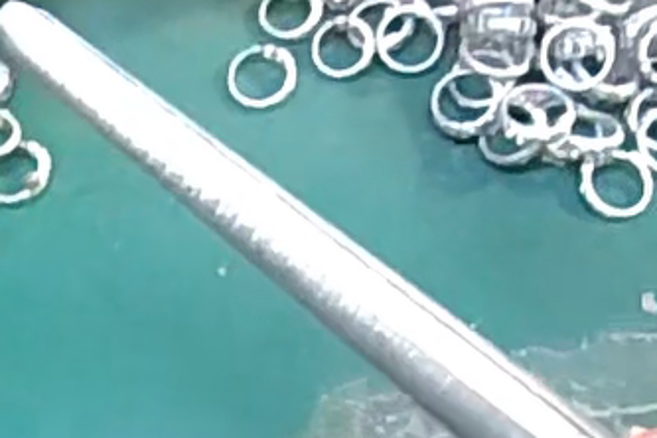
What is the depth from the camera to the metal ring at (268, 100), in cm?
38.2
